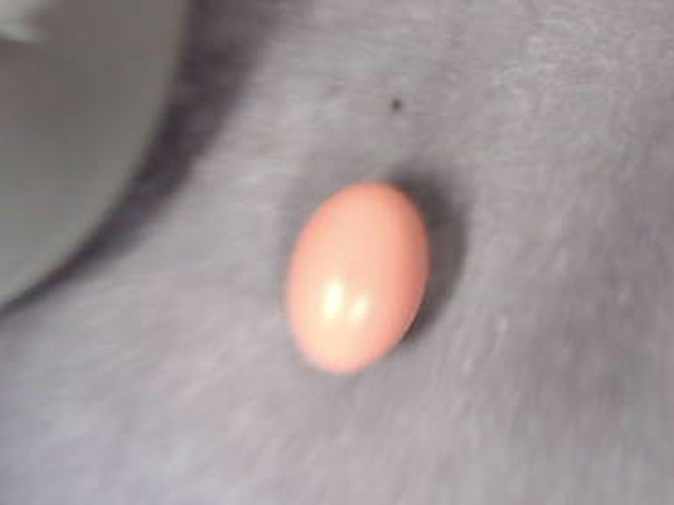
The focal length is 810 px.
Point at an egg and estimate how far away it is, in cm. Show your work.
Pixel: (356, 281)
Endpoints: (357, 183), (357, 370)
Apparent size = 370 - 183 = 187 px
Actual size: about 5.8 cm
Distance from the camera = focal length * actual size / apparent size = 810 * 5.8 / 187 = 25.1 cm
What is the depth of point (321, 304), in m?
0.25
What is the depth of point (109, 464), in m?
0.30
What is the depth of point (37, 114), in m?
0.23
